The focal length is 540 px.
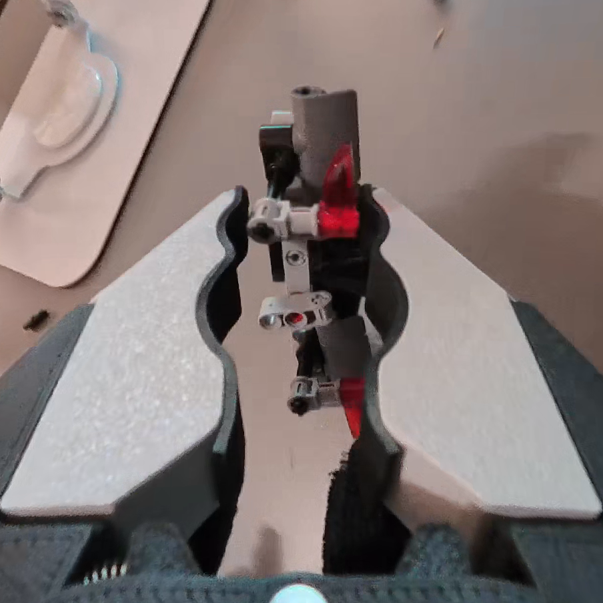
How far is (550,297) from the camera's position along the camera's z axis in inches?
7.34

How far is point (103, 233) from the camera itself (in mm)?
309

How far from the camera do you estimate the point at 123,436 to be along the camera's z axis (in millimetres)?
73

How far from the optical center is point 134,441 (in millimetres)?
72

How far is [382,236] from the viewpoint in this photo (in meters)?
0.112

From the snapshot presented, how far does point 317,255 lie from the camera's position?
141 mm

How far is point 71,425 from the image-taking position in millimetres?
74
